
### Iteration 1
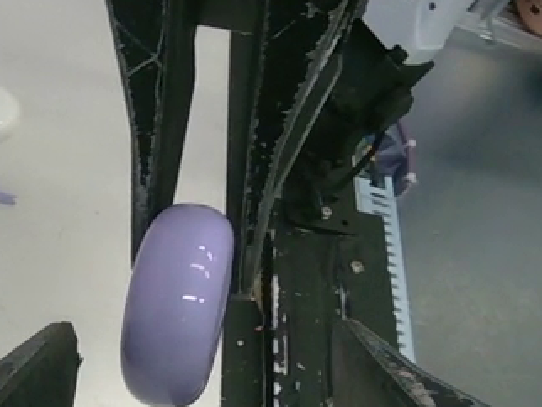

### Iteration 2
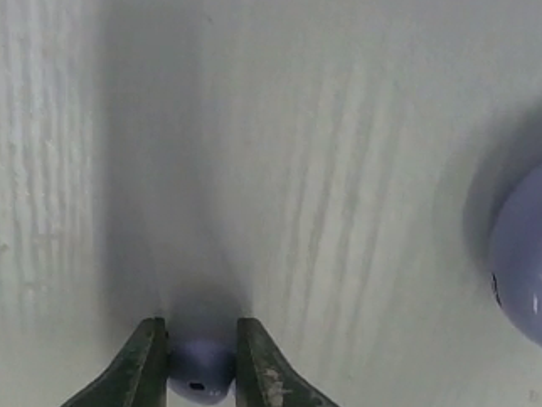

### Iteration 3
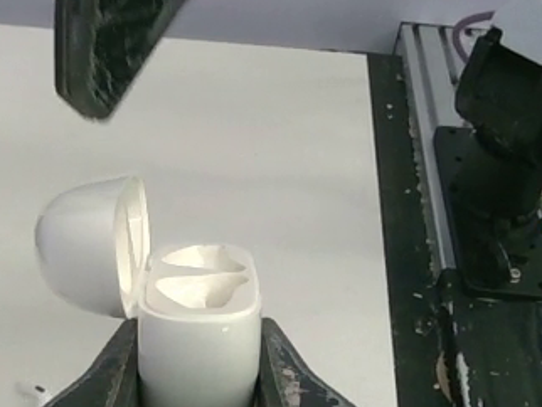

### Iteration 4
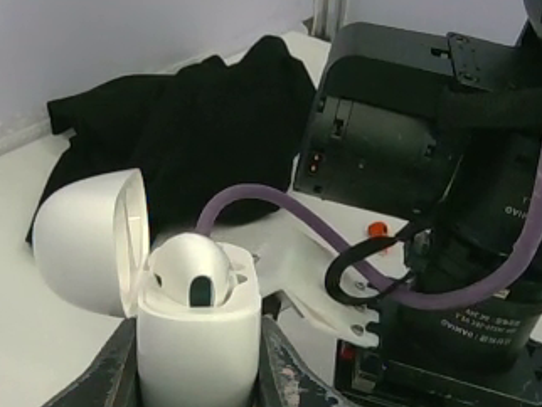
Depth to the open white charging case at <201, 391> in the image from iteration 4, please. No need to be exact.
10cm
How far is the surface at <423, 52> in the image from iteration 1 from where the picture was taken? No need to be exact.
50cm
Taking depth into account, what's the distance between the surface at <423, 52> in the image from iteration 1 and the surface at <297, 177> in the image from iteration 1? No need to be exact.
15cm
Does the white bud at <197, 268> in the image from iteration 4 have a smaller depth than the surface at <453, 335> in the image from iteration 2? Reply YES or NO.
YES
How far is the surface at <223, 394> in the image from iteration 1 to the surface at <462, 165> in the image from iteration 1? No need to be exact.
38cm
